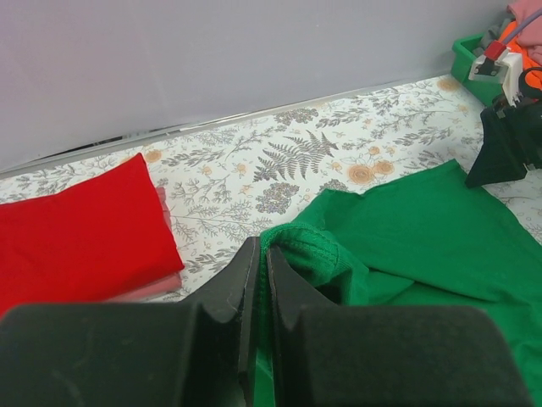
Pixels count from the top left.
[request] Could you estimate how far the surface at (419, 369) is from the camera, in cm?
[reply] 3.0 cm
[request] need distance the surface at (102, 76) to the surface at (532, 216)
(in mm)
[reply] 681 mm
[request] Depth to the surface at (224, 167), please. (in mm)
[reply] 553 mm
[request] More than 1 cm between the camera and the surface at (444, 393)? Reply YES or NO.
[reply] YES
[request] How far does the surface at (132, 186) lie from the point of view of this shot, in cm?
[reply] 47.7 cm
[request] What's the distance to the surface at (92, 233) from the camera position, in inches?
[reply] 17.1 in
